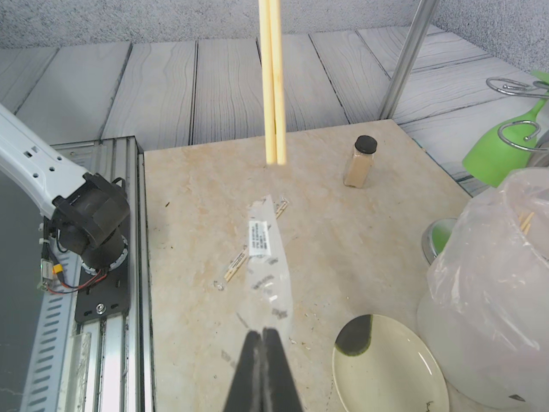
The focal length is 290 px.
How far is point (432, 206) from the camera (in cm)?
61.8
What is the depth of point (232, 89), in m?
0.681
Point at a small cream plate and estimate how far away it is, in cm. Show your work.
Location: (391, 378)
Opposite edges: (332, 364), (437, 364)
Span in the image = 437 - 332 = 105 px
Real span ≈ 14.6 cm
Depth = focal length × real span / span in the image = 290 × 14.6 / 105 = 40.3 cm
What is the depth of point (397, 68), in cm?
77.6
